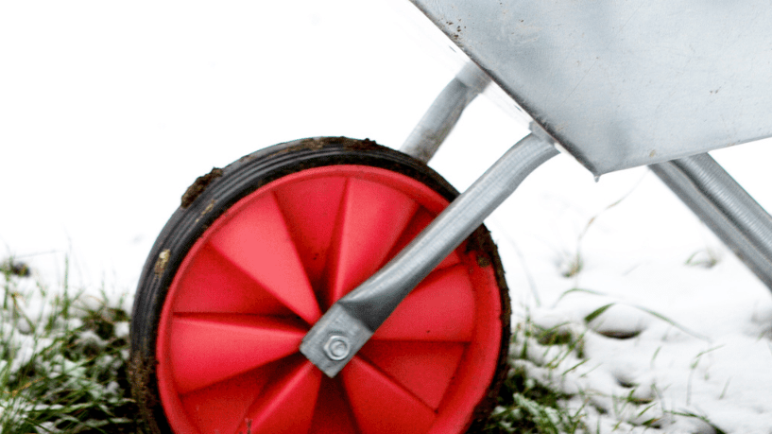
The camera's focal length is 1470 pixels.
the wheel spoke at (227, 346) measured length (cm):
13
the black rubber tire width estimate (cm):
33
